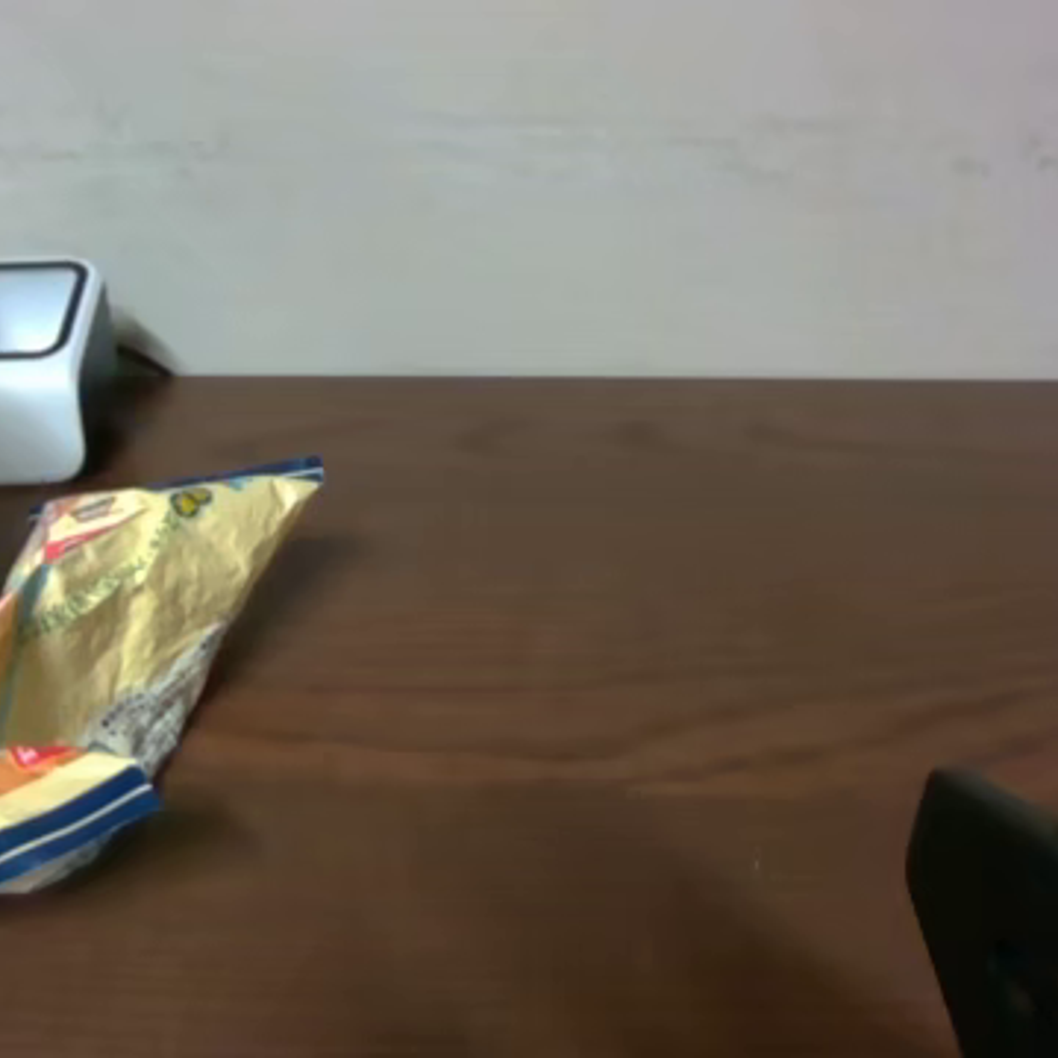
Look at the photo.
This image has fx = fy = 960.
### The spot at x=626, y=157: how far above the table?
13 cm

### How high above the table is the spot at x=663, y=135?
14 cm

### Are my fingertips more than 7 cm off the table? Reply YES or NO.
YES

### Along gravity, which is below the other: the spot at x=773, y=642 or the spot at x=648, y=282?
the spot at x=773, y=642

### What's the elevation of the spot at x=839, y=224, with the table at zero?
9 cm

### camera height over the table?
24 cm

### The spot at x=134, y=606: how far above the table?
4 cm

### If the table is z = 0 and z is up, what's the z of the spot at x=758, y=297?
5 cm

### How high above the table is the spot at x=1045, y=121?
14 cm

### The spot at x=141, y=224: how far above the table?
10 cm

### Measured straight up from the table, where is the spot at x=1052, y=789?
0 cm

